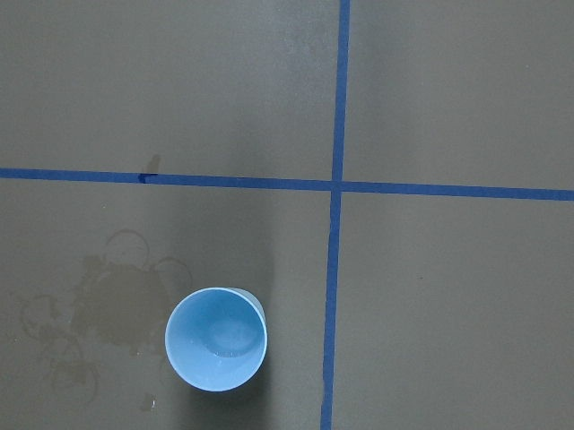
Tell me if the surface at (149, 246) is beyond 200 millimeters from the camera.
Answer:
Yes
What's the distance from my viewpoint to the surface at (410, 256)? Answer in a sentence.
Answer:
From the viewpoint of this photo, the surface at (410, 256) is 388 millimeters away.
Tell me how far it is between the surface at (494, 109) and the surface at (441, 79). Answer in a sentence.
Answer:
The vector from the surface at (494, 109) to the surface at (441, 79) has a length of 58 millimeters.
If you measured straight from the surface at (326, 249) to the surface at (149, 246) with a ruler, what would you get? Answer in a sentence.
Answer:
Measured point to point, the surface at (326, 249) and the surface at (149, 246) are 171 millimeters apart.
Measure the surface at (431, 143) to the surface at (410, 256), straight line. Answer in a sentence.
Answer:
The direct distance between the surface at (431, 143) and the surface at (410, 256) works out to 109 millimeters.
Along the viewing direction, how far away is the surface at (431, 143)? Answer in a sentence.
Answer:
In camera coordinates, the surface at (431, 143) has a depth of 393 millimeters.
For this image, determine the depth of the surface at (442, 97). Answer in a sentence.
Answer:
Measured from the camera, the surface at (442, 97) is 396 millimeters away.
